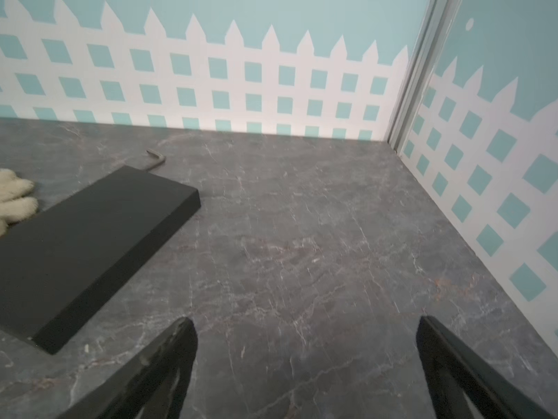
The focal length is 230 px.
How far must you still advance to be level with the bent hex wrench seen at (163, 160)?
0.264 metres
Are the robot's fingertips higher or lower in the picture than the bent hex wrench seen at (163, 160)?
lower
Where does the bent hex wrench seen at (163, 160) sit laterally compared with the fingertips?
left 0.200 metres
